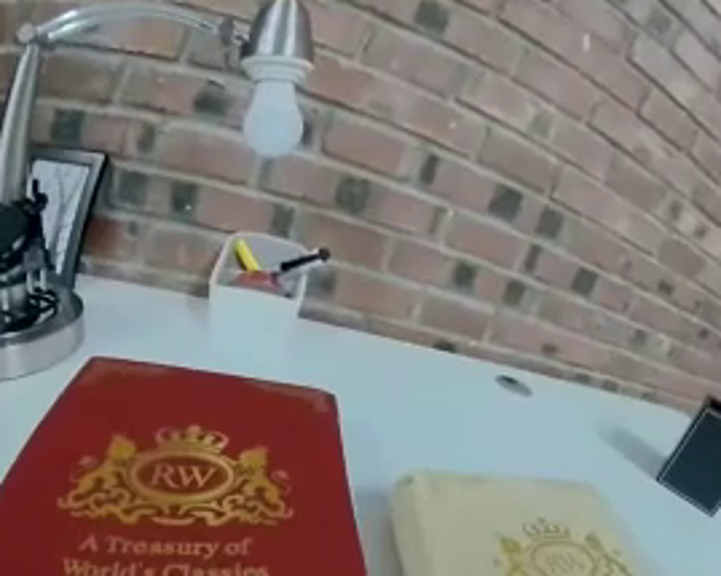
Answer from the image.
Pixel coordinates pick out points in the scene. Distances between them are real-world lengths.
Between point [430, 529] and point [306, 542], how far is it? Reply in plain English.
The actual distance between point [306, 542] and point [430, 529] is close to 6.6 cm.
Could you check if point [306, 542] is closer to the camera than 7 cm? (yes/no)
no
Estimate depth: point [333, 421]. Reply in plain English.
Point [333, 421] has a depth from the camera of 26.1 cm.
How far apart, point to point, are point [526, 304] and point [465, 137]? Reply in plain English.
A straight line from point [526, 304] to point [465, 137] would be 25.3 cm long.
From the viewpoint of this shot, is point [526, 304] under 120 cm away? (yes/no)
yes
In three-dimensional space, how far apart are point [333, 421] and point [363, 494]? Reply in plain English.
The 3D distance between point [333, 421] and point [363, 494] comes to 5.9 cm.
depth from camera for point [430, 529]
Reply in plain English.
In camera coordinates, point [430, 529] has a depth of 18.6 cm.
which of point [558, 505] and point [363, 494] does the camera see from farther away
Reply in plain English.
Looking at point [558, 505] and point [363, 494], the one further back is point [363, 494].
